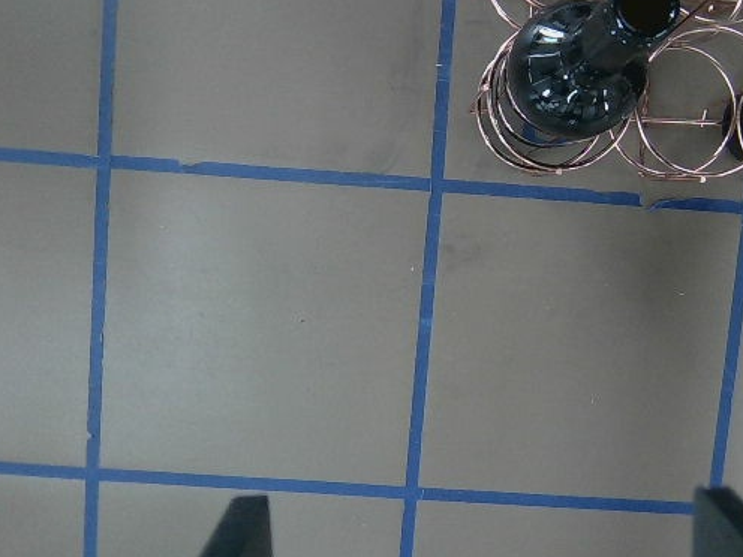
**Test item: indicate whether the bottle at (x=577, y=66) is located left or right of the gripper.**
right

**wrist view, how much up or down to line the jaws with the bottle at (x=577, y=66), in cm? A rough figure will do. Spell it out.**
up: thirteen centimetres

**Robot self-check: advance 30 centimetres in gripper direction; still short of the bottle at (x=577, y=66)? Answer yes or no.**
no

